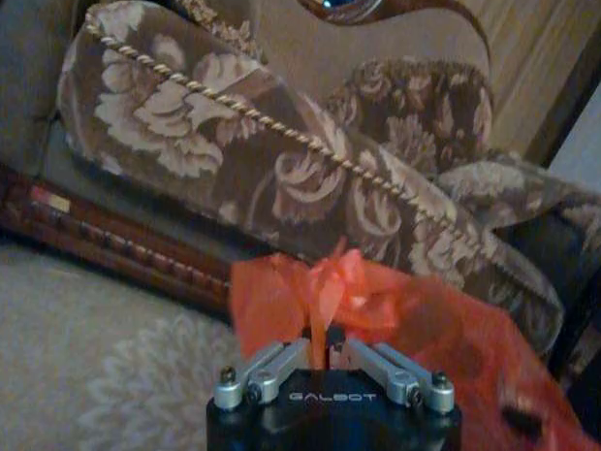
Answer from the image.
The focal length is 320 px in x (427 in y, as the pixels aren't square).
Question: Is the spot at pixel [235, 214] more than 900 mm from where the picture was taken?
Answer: no

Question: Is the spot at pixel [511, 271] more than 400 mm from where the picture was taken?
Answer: yes

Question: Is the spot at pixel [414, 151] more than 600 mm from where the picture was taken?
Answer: yes

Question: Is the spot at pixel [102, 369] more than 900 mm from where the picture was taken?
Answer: no

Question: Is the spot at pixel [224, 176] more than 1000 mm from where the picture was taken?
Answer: no

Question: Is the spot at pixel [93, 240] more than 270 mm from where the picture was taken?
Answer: yes

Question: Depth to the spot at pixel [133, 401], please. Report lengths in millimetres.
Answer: Estimated at 545 mm.

